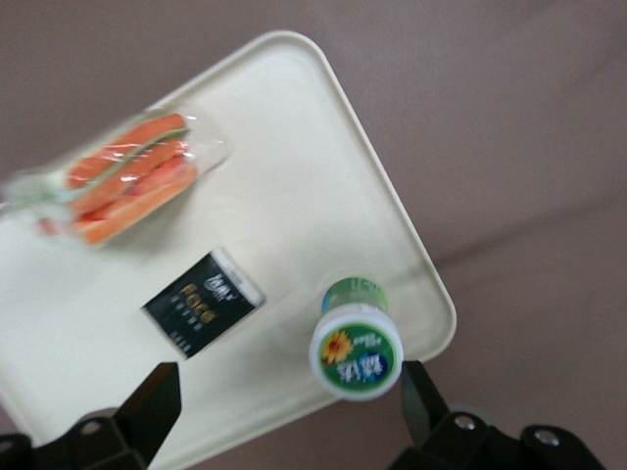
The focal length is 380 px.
What distance separates the spot at pixel 81,341 from the green gum at 358,351, in cm?
Answer: 25.4 centimeters.
At what distance from the camera does the spot at pixel 217,198 appear, in cm?
Answer: 29.3 centimeters.
Depth-wise, the green gum at 358,351 or the spot at pixel 206,70: which comes first?
Answer: The green gum at 358,351.
How far does the camera sit from the spot at pixel 81,341, in cm?
Answer: 32.3 centimeters.
What depth does the camera see the spot at pixel 280,417 at, in cm?
Answer: 31.9 centimeters.
From the viewpoint of this shot, is the spot at pixel 550,25 under 50 centimeters away?
Answer: Yes.
What's the distance from my viewpoint to the spot at pixel 34,125, in cm?
Answer: 29.5 centimeters.
